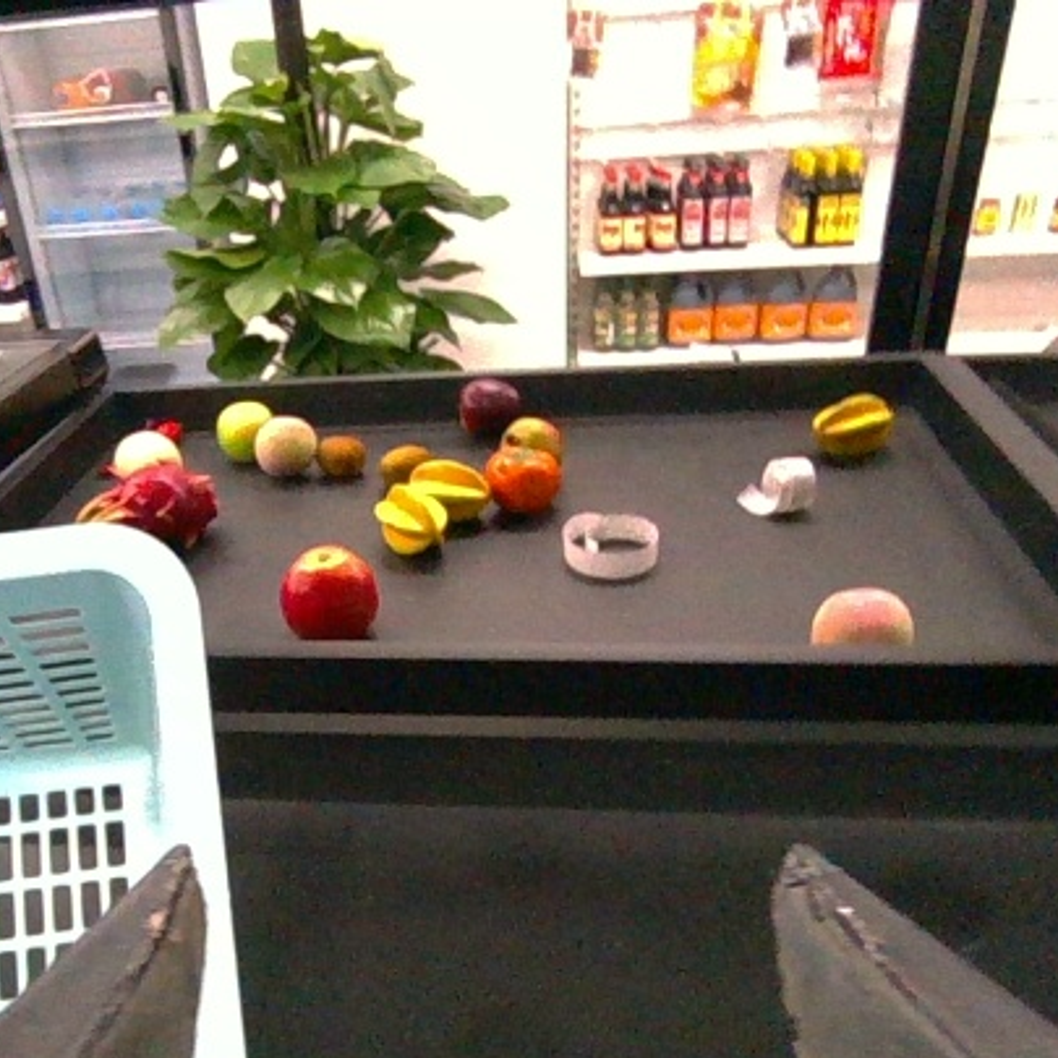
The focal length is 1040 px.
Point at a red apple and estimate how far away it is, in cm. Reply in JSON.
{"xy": [327, 591], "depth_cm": 98.2}
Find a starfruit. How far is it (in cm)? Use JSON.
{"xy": [852, 421], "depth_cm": 124.1}
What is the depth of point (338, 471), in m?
1.350
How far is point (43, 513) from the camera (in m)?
1.334
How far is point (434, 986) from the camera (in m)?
0.653
